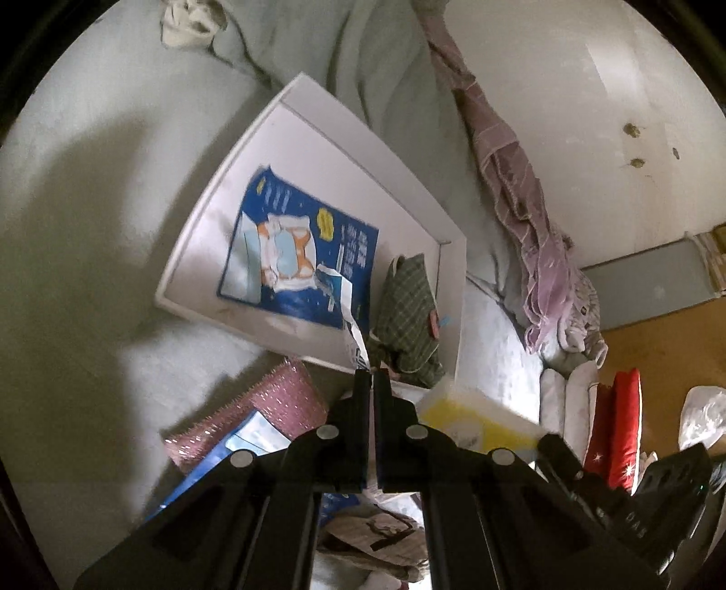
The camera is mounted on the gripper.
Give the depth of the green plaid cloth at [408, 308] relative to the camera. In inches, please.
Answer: about 8.4 in
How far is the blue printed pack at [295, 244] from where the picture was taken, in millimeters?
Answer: about 191 mm
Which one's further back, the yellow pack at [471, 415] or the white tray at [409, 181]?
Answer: the white tray
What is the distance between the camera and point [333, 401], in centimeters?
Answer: about 20.0 cm
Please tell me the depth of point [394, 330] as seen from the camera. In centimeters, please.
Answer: about 20.9 cm
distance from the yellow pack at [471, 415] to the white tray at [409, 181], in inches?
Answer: about 8.6 in
